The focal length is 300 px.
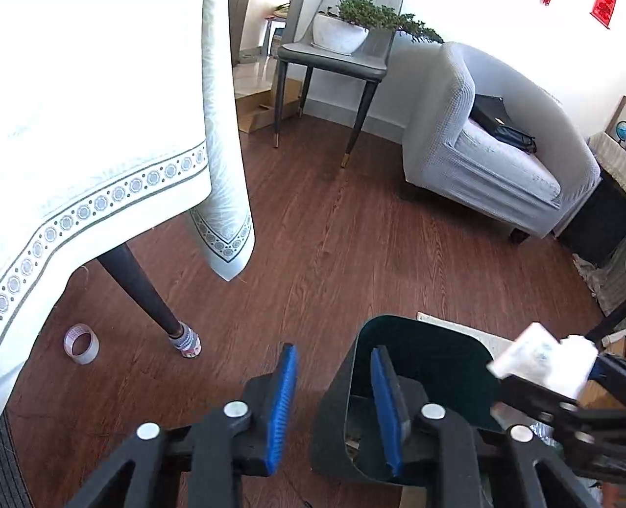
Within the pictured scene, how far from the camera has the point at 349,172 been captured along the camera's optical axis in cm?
117.1

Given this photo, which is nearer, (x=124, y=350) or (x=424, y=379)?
(x=424, y=379)

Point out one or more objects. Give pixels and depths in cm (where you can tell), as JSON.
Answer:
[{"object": "dark leg", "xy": [141, 291], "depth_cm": 37.3}, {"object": "grey armchair", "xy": [493, 159], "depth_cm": 82.5}, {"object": "carton", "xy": [541, 356], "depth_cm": 14.3}, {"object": "tape roll", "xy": [81, 343], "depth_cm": 49.2}, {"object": "pale green cloth", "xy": [67, 124]}, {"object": "potted plant", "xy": [337, 31], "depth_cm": 89.8}]

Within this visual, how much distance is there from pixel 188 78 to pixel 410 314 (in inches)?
28.52

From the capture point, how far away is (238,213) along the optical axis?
0.31 metres

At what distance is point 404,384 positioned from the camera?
0.285 ft

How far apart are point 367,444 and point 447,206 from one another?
0.99m

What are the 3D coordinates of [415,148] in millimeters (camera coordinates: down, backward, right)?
(-372, -959, 347)

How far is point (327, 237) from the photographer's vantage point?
0.88 metres

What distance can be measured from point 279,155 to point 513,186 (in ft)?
2.91

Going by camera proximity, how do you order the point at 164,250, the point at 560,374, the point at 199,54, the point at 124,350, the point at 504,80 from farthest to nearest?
the point at 504,80 → the point at 164,250 → the point at 124,350 → the point at 199,54 → the point at 560,374

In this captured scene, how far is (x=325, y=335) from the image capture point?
659mm

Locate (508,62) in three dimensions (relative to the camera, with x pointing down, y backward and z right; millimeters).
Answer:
(-961, -1008, 914)

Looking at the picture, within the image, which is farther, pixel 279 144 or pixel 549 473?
pixel 279 144

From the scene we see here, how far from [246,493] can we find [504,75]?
1713mm

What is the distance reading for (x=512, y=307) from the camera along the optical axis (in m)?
0.84

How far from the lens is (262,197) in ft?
3.14

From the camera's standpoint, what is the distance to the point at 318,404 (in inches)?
21.52
